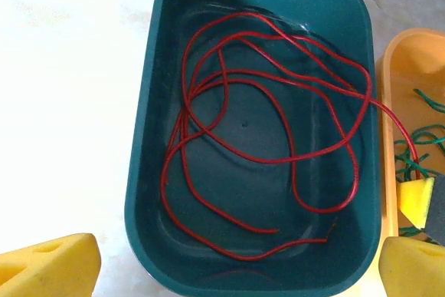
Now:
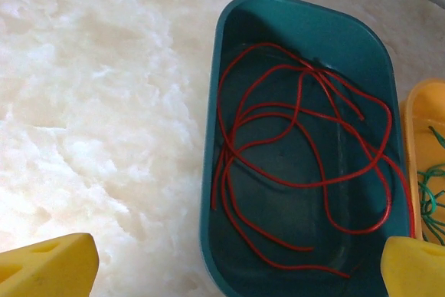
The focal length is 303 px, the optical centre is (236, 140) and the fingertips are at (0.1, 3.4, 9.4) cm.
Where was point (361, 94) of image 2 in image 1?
[335, 56]
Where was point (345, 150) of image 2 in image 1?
[319, 120]
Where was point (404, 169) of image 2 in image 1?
[378, 141]
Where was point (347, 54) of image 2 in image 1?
[317, 9]
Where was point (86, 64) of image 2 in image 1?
[22, 45]
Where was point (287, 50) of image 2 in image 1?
[247, 7]
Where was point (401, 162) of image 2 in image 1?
[374, 134]
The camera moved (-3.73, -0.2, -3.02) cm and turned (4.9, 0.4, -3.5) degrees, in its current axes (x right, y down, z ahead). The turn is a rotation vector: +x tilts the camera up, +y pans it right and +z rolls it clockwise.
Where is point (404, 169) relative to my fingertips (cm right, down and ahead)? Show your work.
Same point in image 1: (378, 141)
Lens distortion: small
Without the rotation = (378, 141) rotated by (-4.9, -0.4, 3.5) degrees = (375, 176)
Disparity in x = 375 - 404 = -29 px
Pixels from centre = 375 - 236 = 139 px
Depth = (focal length × move right - pixels from centre × move ahead) / disparity = (303 × (-3.73) - 139 × (-3.02)) / (-29) = (-1130.19 - (-419.78)) / (-29) = -710.41 / (-29) = 24.5 cm
Right of the camera = (x - centre x) × depth / focal length = (404 - 236) × 24.5 / 303 = 13.6 cm
Down from the camera = (y - centre y) × depth / focal length = (169 - 140) × 24.5 / 303 = 2.3 cm
Offset = (right, down, depth) - fingertips = (13.6, 2.3, 24.5) - (0.1, 3.4, 9.4) = (13.5, -1.1, 15.1) cm
If I closed now, would that point be between the fingertips? no
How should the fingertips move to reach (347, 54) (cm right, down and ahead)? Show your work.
Same point in image 1: (317, 9)
Lens distortion: small
Without the rotation = (317, 9) rotated by (-4.9, -0.4, 3.5) degrees = (319, 44)
Disparity in x = 319 - 347 = -28 px
Pixels from centre = 319 - 236 = 83 px
Depth = (focal length × move right - pixels from centre × move ahead) / disparity = (303 × (-3.73) - 83 × (-3.02)) / (-28) = (-1130.19 - (-250.66)) / (-28) = -879.53 / (-28) = 31.4 cm
Right of the camera = (x - centre x) × depth / focal length = (347 - 236) × 31.4 / 303 = 11.5 cm
Down from the camera = (y - centre y) × depth / focal length = (54 - 140) × 31.4 / 303 = -8.9 cm
Offset = (right, down, depth) - fingertips = (11.5, -8.9, 31.4) - (0.1, 3.4, 9.4) = (11.4, -12.3, 22.0) cm
If I closed now, would that point be between the fingertips? no
